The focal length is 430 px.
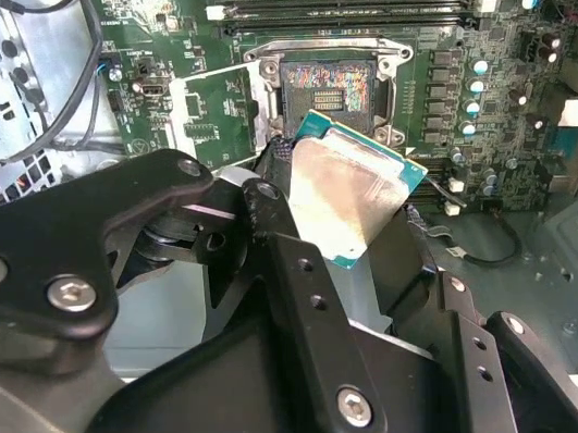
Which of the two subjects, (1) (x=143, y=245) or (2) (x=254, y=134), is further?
(2) (x=254, y=134)

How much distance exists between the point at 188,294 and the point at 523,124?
0.244m

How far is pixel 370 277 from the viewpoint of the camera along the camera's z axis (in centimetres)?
27.7

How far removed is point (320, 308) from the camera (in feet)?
0.263

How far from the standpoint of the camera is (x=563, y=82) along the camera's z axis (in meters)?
0.252

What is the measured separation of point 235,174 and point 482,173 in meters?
0.235

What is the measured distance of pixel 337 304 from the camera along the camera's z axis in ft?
0.264

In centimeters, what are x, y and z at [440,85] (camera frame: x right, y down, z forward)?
(9.4, -8.2, 26.4)

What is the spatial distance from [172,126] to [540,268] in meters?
0.257

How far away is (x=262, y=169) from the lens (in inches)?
5.59

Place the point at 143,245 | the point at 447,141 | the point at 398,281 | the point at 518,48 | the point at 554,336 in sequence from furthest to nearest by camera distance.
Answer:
1. the point at 447,141
2. the point at 518,48
3. the point at 554,336
4. the point at 398,281
5. the point at 143,245

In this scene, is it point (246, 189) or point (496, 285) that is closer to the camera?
point (246, 189)

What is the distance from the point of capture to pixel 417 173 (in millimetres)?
140

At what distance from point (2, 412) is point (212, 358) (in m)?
0.027

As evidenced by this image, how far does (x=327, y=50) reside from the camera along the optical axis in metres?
0.259

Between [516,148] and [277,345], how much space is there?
0.275 metres

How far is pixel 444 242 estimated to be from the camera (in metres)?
0.302

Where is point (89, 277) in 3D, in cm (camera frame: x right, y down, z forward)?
(-2.9, 0.9, 6.5)

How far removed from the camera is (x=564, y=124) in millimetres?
248

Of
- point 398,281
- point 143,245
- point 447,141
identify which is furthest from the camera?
point 447,141

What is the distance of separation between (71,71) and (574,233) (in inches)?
13.15

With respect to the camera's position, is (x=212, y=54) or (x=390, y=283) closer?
(x=390, y=283)

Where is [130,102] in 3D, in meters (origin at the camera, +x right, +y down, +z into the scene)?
(-0.104, -0.075, 0.289)
